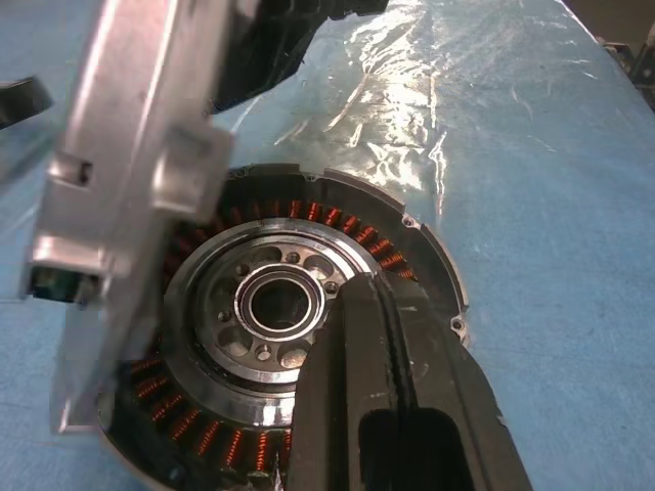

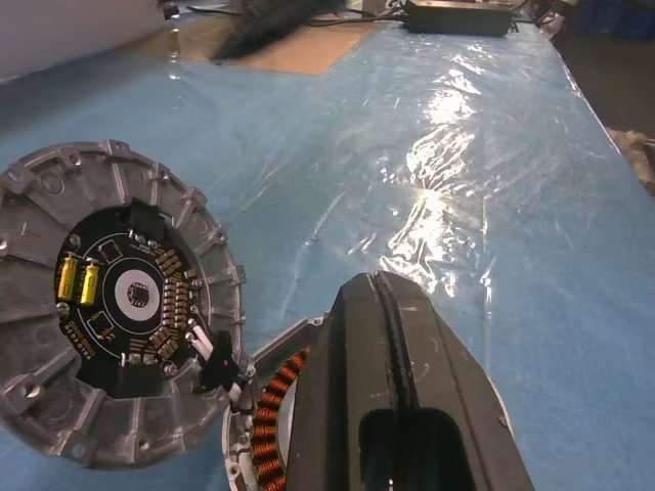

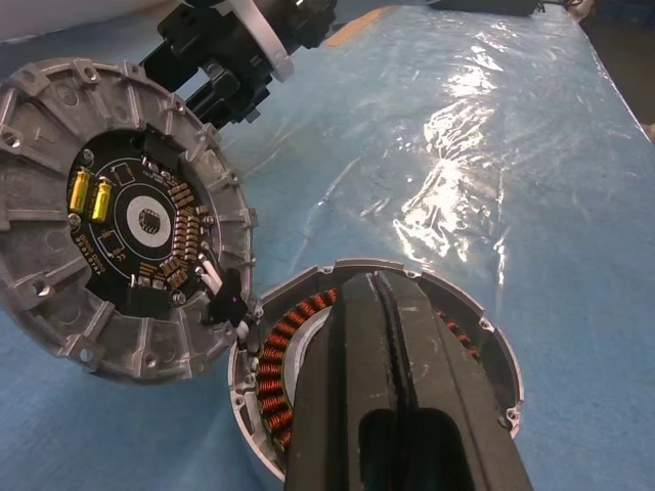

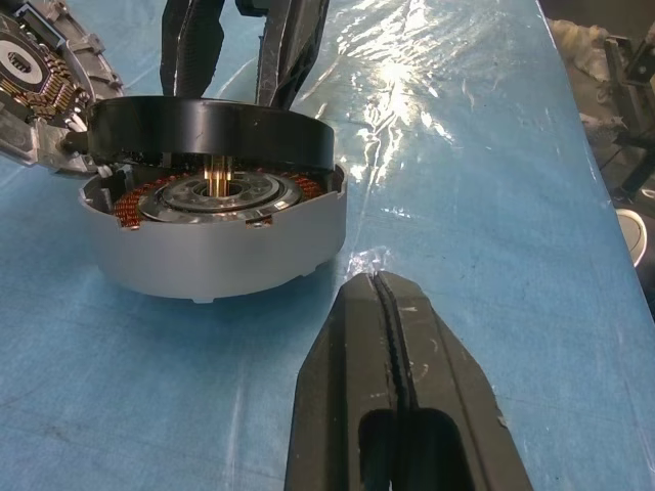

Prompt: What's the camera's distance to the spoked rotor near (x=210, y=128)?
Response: 3.8 inches.

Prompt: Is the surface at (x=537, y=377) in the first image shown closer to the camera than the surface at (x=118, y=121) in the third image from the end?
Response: Yes.

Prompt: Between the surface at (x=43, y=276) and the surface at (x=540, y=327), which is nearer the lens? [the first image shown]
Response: The surface at (x=43, y=276).

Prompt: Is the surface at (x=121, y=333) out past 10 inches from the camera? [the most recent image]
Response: No.

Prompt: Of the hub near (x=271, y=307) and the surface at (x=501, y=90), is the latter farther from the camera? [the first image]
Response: Yes.

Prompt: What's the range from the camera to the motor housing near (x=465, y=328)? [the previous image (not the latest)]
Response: 5.8 inches.

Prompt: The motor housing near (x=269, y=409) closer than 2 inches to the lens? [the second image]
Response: No.

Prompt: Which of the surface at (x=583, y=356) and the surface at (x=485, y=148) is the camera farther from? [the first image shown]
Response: The surface at (x=485, y=148).

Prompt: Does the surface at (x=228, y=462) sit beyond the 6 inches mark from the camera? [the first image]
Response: No.

